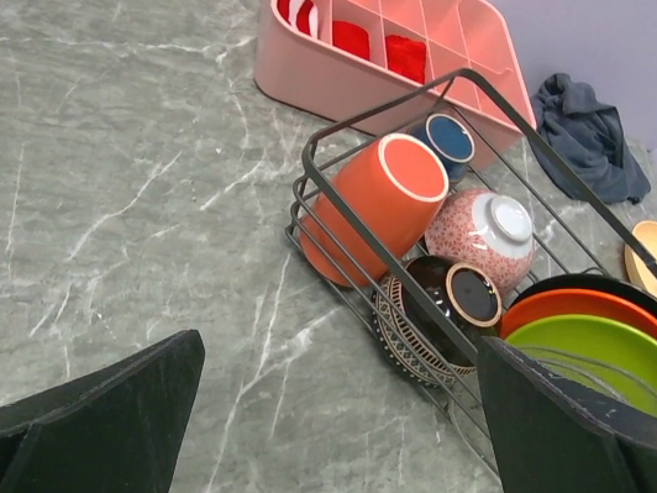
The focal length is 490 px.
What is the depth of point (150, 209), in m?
0.365
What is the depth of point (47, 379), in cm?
28.5
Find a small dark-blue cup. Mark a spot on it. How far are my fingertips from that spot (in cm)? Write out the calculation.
Where the fingertips would meet: pixel (338, 345), depth ≈ 14.9 cm
Small dark-blue cup: pixel (442, 132), depth ≈ 40.4 cm
Ahead = object depth - fingertip depth = 40.4 - 14.9 = 25.5 cm
Right of the fingertips ≈ 7.7 cm
Down from the fingertips ≈ -14.7 cm
Distance = √(ahead² + right² + down²) = √(25.5² + 7.7² + (-14.7)²) = 30.4 cm
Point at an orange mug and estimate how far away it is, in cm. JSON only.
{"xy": [393, 184], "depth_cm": 31.0}
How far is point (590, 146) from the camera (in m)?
0.693
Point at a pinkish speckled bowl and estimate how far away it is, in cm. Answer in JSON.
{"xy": [481, 227], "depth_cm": 42.7}
